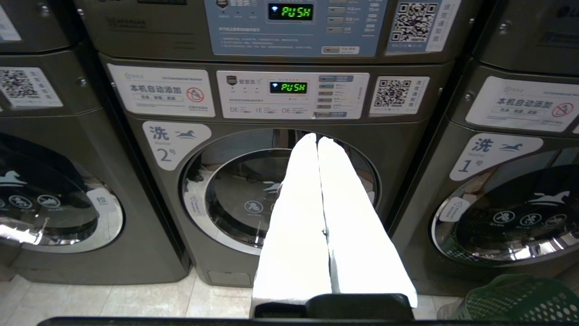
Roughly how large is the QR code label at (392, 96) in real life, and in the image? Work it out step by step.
Physical size ≈ 10.1 cm
Edges: (373, 96), (423, 96)
Size in pixels = 423 - 373 = 50 px
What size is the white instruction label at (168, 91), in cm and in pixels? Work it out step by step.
Physical size ≈ 18.5 cm
Edges: (117, 88), (211, 94)
Size in pixels = √((211 - 117)² + (94 - 88)²) = 94 px
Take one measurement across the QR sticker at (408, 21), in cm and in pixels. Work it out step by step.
Physical size ≈ 6.4 cm
Edges: (394, 21), (432, 23)
Size in pixels = √((432 - 394)² + (23 - 21)²) = 38 px
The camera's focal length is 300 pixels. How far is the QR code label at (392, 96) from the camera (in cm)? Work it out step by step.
Distance from the camera = focal length · physical size / size in pixels = 300 · 10.1 / 50 = 60.6 cm
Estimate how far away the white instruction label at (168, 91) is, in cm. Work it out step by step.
Distance from the camera = focal length · physical size / size in pixels = 300 · 18.5 / 94 = 59.0 cm
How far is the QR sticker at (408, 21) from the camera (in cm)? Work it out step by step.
Distance from the camera = focal length · physical size / size in pixels = 300 · 6.4 / 38 = 50.5 cm
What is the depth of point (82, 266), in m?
1.085
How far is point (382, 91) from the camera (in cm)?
58.0
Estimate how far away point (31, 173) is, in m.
0.759
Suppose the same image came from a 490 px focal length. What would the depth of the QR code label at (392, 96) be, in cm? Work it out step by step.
Distance from the camera = focal length · physical size / size in pixels = 490 · 10.1 / 50 = 99.0 cm
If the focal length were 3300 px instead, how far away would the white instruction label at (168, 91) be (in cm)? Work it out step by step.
Distance from the camera = focal length · physical size / size in pixels = 3300 · 18.5 / 94 = 649.5 cm
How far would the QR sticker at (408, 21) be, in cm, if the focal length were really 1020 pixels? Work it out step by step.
Distance from the camera = focal length · physical size / size in pixels = 1020 · 6.4 / 38 = 171.8 cm
